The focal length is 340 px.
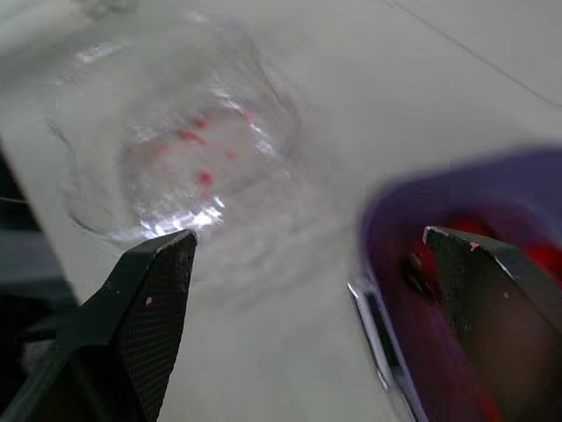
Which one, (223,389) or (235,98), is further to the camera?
(235,98)

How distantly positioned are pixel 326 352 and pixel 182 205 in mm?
147

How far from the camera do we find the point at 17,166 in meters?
0.29

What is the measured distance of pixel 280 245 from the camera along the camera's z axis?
23.9cm

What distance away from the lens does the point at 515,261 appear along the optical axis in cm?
7.0

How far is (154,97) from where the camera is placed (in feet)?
1.02

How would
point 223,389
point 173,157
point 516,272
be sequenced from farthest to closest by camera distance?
point 173,157 > point 223,389 > point 516,272

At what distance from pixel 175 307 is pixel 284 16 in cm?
34.2

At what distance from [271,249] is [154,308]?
17.1 centimetres

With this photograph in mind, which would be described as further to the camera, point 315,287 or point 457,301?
point 315,287

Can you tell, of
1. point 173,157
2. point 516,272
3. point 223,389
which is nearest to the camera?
point 516,272

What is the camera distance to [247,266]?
0.23m

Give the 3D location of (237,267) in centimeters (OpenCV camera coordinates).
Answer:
(-3.0, 3.9, 23.5)

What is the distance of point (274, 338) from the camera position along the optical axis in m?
0.21

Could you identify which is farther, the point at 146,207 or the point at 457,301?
the point at 146,207

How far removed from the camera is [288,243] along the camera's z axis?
0.785 feet

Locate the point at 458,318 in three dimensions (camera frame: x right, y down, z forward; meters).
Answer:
(0.044, 0.027, 0.085)

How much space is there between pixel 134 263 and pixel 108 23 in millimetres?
387

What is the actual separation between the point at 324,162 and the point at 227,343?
0.15 metres

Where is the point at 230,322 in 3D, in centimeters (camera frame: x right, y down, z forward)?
(-3.3, 7.2, 22.1)

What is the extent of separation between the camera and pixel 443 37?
318mm

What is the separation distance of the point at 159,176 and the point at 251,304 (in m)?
0.13

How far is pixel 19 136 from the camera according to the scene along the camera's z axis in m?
0.30
